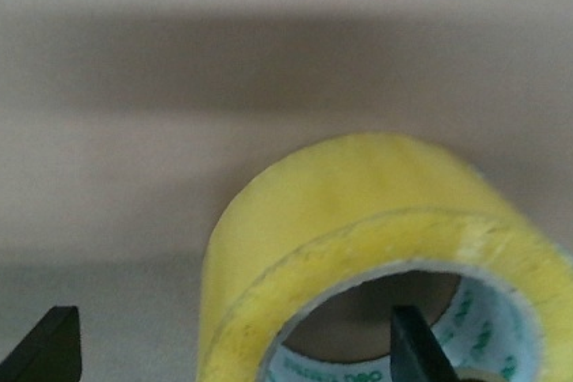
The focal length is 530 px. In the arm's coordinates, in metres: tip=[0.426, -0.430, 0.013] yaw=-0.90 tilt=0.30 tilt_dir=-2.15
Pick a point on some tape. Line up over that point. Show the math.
Tape: at (357, 208)
Going straight down, the gripper lands at: (236, 317)
Error right in the image ≈ 0.029 m
Error up in the image ≈ 0.052 m
Image right, in the arm's axes = (cos(yaw), sin(yaw)) = (cos(-0.90), sin(-0.90)) = (0.622, -0.783)
Image up, in the arm's axes = (-sin(yaw), cos(yaw)) = (0.783, 0.622)
Move = error right × image right + error up × image up = 0.029 × (0.622, -0.783) + 0.052 × (0.783, 0.622) = (0.059, 0.010) m
Goal = tip + move = (0.426, -0.430) + (0.059, 0.010) = (0.485, -0.420) m
Length of the move = √(0.059² + 0.010²) = 0.060 m
Lined up to begin with (within 0.02 m)? 0.060 ≥ 0.02, so no
